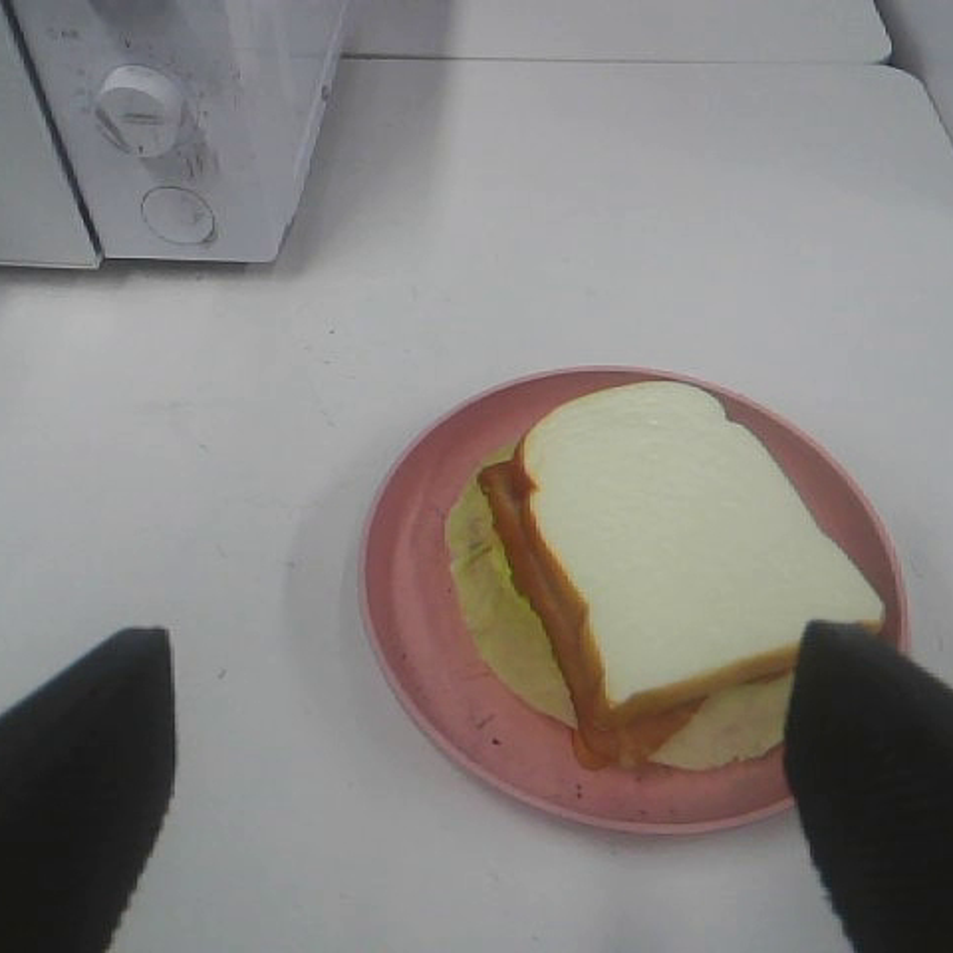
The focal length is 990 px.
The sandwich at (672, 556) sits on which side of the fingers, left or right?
Right.

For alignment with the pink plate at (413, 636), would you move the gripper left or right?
Left.

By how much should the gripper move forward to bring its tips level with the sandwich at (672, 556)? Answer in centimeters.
About 22.0 cm.

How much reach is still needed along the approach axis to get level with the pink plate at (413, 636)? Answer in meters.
About 0.235 m.

